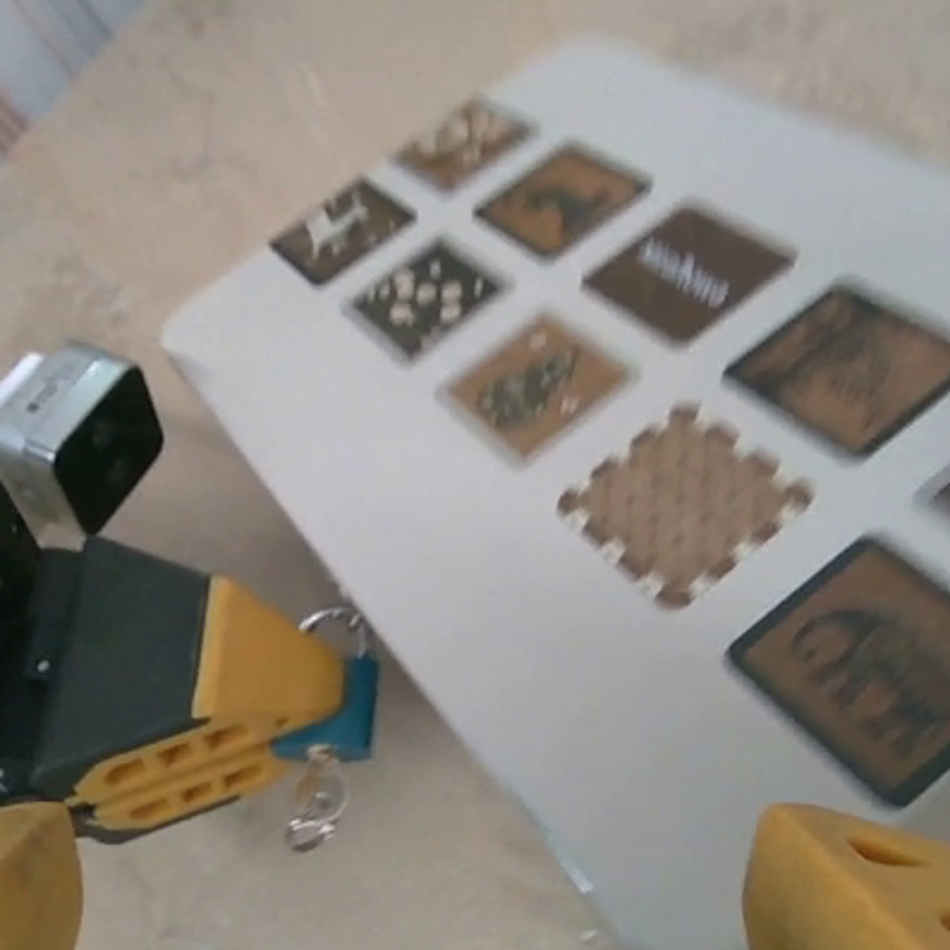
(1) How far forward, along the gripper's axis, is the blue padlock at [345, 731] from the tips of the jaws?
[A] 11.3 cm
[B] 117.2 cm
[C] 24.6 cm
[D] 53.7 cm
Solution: A
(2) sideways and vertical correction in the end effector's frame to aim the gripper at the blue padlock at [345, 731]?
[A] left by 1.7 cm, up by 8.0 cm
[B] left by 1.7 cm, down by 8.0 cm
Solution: B
